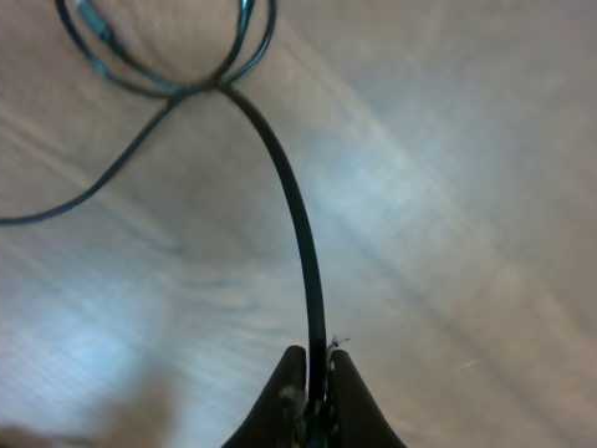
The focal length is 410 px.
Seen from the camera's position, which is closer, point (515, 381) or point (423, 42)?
point (423, 42)

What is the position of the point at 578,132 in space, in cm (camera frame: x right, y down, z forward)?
(22.5, -7.3, 30.9)

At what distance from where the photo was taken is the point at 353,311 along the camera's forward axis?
31.7 centimetres

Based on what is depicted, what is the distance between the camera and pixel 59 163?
279 mm

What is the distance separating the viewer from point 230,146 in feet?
0.942

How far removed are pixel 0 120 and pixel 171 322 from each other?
175 millimetres

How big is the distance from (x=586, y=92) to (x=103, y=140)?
362 mm

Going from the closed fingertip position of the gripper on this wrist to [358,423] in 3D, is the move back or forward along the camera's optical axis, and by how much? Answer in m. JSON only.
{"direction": "back", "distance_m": 0.035}

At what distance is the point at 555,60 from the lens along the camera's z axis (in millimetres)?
297

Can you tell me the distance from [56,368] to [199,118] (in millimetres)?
209

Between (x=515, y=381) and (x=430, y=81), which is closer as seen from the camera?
(x=430, y=81)

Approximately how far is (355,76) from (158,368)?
0.853 ft

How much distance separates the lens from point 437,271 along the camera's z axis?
0.318 meters

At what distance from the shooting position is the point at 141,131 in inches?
11.02

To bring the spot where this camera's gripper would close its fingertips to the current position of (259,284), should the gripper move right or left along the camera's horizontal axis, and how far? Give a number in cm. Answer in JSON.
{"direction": "left", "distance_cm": 3.4}

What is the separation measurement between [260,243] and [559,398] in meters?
0.306

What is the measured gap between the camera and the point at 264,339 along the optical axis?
314 millimetres

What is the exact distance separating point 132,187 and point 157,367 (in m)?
0.136

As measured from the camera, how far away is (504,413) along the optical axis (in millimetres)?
347

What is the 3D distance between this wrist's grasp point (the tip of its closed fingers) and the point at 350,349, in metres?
0.239

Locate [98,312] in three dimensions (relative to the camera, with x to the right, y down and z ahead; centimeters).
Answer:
(-14.3, 6.4, 29.8)

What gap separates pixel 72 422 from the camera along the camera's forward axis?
31.0cm

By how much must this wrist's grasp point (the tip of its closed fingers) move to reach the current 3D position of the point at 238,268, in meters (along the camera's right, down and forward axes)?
(-0.049, -0.001, 0.207)

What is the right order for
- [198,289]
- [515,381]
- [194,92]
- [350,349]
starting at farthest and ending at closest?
[515,381] → [350,349] → [198,289] → [194,92]

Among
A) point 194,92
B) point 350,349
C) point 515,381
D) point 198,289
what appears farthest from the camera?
point 515,381

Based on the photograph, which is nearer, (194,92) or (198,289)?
(194,92)

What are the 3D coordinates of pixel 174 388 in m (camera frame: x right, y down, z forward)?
(-0.094, 0.126, 0.314)
